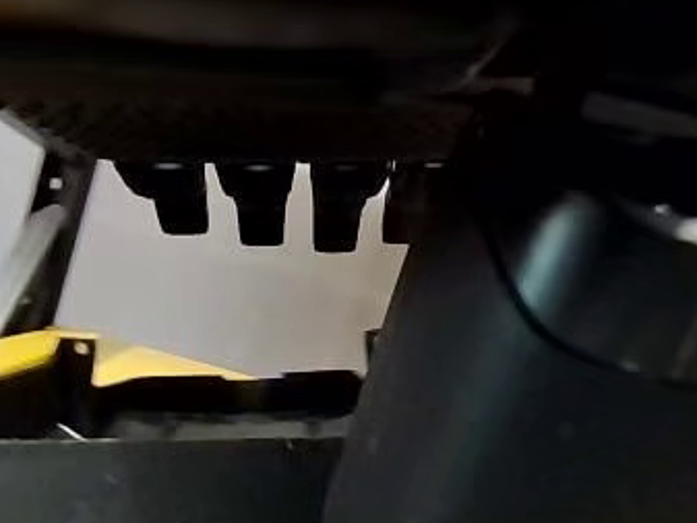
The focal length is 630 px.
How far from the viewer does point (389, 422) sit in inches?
2.90

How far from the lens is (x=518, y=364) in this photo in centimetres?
6.4

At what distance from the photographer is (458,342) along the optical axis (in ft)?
0.220

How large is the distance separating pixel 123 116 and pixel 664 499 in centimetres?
7.4

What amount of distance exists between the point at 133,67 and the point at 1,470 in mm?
72

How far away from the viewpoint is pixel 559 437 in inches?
2.54

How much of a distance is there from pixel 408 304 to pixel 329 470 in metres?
0.033

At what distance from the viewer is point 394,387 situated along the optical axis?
7.4 centimetres

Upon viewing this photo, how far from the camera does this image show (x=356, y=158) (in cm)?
9.4

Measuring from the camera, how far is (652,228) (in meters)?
0.058

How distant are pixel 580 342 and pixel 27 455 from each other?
0.083 m

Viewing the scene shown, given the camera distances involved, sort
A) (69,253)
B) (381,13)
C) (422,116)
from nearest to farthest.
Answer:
(381,13) → (422,116) → (69,253)

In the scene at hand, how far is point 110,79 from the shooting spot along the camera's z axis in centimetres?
6.3

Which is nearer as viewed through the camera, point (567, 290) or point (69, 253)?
point (567, 290)

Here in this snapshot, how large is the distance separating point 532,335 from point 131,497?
0.067m

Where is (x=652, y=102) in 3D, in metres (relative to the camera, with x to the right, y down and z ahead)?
(0.028, -0.015, 0.061)

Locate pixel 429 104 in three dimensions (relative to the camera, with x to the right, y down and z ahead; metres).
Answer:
(0.009, -0.017, 0.070)

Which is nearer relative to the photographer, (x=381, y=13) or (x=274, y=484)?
(x=381, y=13)

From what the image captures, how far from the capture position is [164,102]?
0.226 feet

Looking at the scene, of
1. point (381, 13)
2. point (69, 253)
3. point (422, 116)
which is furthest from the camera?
point (69, 253)

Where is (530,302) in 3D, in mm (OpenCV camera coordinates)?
(18, 4, 62)
